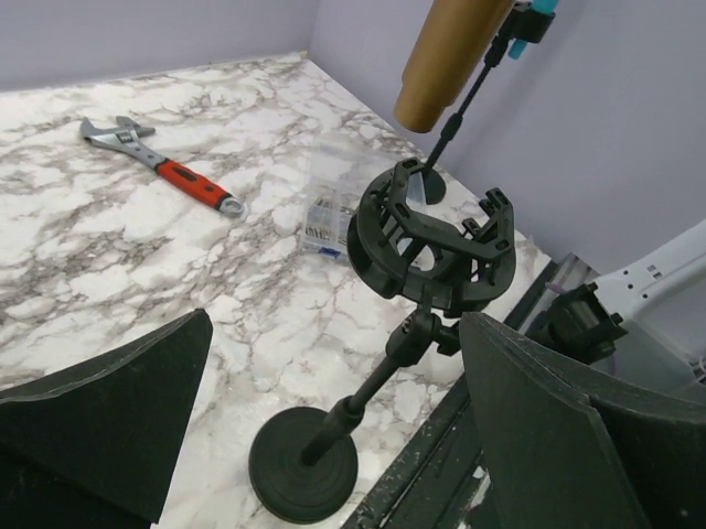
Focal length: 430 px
Of the spot at (164, 247) and the spot at (73, 116), the lower depth value goes to the spot at (164, 247).
Measured from the camera, the farther of the spot at (651, 171) and the spot at (506, 488) is the spot at (651, 171).
From where the picture was taken, the spot at (484, 428) is about 12.3 centimeters away.
